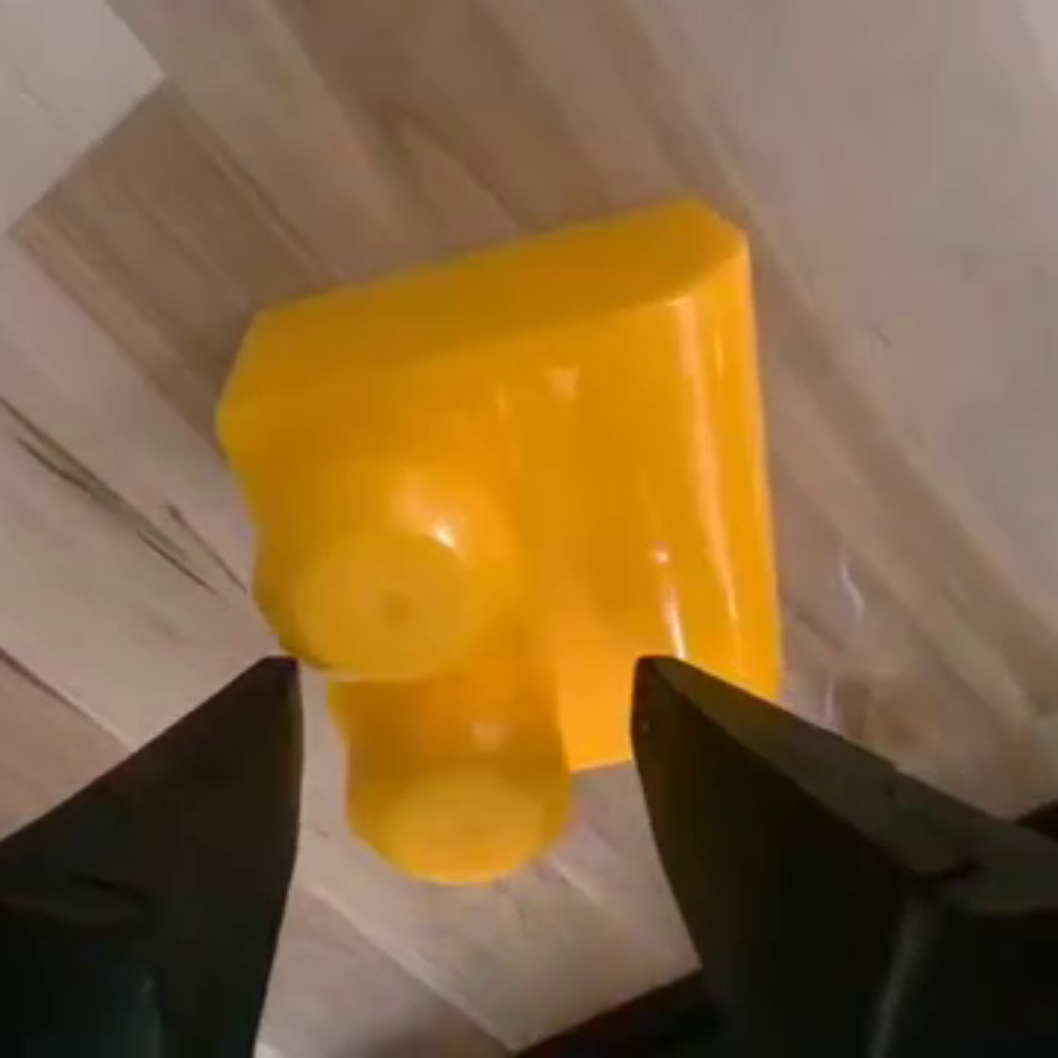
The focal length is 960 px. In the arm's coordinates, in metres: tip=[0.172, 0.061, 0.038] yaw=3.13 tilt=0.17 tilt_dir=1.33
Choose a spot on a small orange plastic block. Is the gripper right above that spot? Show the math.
Small orange plastic block: pixel (486, 415)
Going straight down, the gripper lands at: (483, 681)
Gap right in the image ≈ -0.001 m
Gap up in the image ≈ 0.029 m
Image right, in the arm's axes = (cos(yaw), sin(yaw)) = (cos(3.13), sin(3.13)) = (-1.000, 0.012)
Image up, in the arm's axes = (-sin(yaw), cos(yaw)) = (-0.012, -1.000)
Move = gap right × image right + gap up × image up = -0.001 × (-1.000, 0.012) + 0.029 × (-0.012, -1.000) = (0.001, -0.029) m
Target = tip + move = (0.172, 0.061) + (0.001, -0.029) = (0.173, 0.032) m
Distance to move = √(0.001² + (-0.029)²) = 0.029 m
Lined up (within 0.02 m)? 0.029 ≥ 0.02, so no
